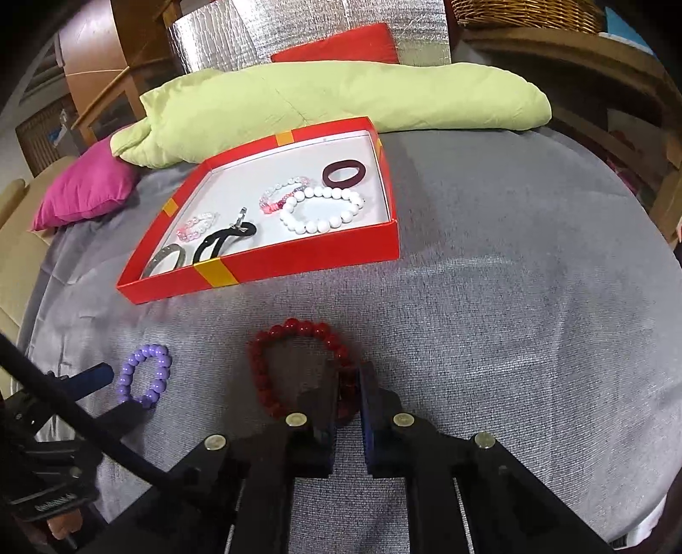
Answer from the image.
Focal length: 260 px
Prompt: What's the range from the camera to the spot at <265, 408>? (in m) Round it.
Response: 0.12 m from the camera.

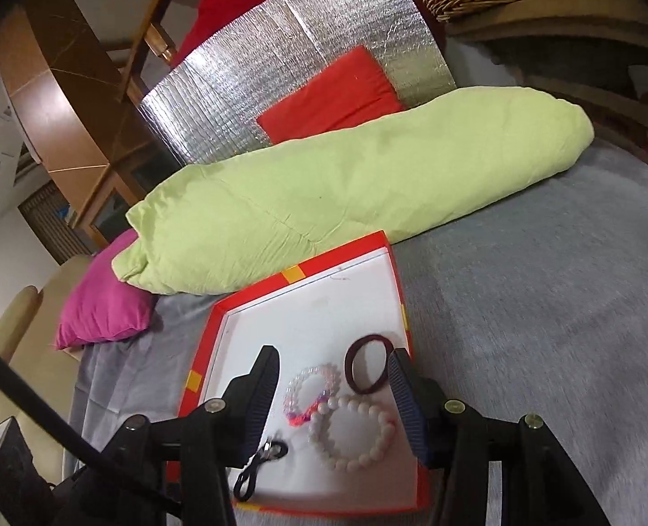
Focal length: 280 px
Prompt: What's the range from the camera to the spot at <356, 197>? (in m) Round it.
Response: 0.32 m from the camera.

